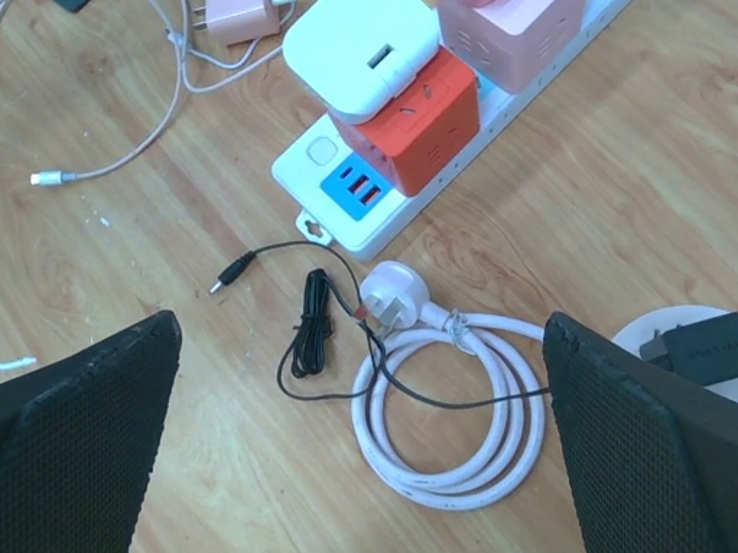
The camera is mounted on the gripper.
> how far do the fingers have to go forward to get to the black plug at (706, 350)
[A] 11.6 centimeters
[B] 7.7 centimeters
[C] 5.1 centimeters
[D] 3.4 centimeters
C
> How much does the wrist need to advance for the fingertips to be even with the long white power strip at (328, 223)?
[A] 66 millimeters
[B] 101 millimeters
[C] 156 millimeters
C
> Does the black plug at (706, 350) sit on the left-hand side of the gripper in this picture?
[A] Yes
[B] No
B
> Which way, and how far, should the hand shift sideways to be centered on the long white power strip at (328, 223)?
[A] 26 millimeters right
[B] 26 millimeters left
B
